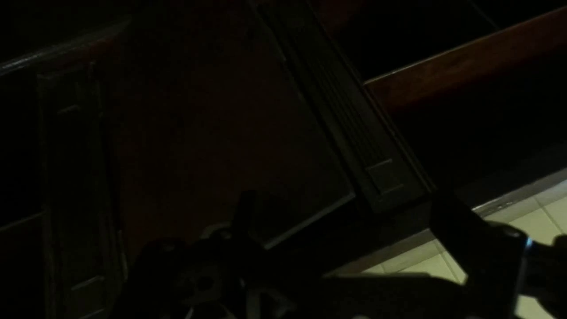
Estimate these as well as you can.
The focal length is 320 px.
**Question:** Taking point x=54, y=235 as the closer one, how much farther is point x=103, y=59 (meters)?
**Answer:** ~0.070 m.

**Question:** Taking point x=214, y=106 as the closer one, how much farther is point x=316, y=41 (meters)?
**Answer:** ~0.041 m.

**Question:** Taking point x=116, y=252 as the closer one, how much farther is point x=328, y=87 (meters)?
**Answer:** ~0.040 m.

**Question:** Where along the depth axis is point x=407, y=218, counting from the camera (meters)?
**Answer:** ~0.193 m.

